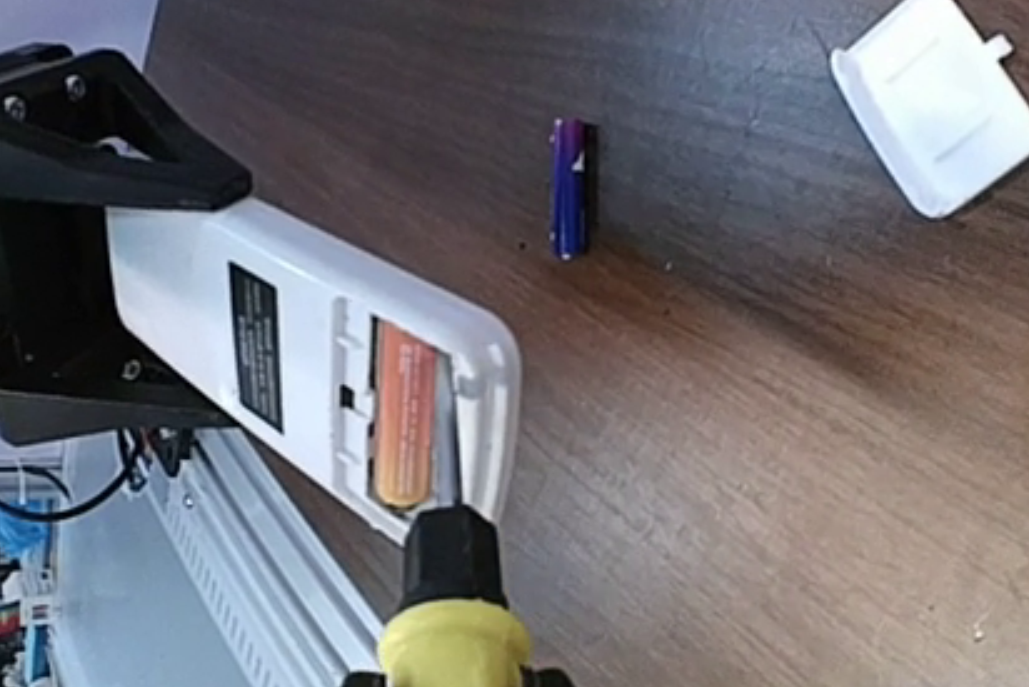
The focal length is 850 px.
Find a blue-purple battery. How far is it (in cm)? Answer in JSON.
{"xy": [570, 136], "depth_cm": 26.1}
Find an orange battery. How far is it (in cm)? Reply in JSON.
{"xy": [405, 360], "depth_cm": 14.9}
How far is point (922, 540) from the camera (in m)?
0.170
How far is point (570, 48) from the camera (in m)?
0.273
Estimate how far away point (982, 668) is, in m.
0.152
